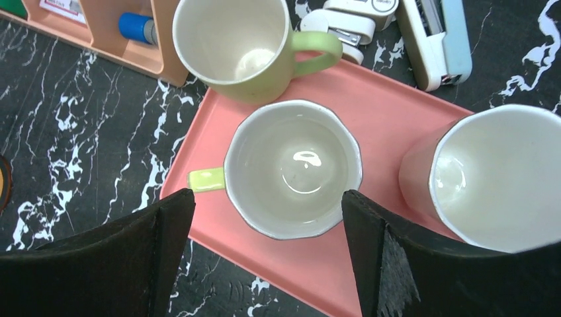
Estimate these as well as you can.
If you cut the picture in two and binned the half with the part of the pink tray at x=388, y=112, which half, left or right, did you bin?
right

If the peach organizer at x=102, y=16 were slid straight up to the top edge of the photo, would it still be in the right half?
no

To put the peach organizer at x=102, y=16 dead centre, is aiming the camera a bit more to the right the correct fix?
no

